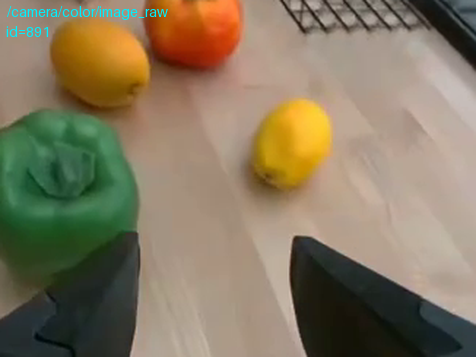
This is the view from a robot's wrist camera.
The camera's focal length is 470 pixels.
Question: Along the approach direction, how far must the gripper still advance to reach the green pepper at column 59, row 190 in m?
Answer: about 0.099 m

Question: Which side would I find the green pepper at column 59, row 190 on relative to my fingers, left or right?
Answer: left

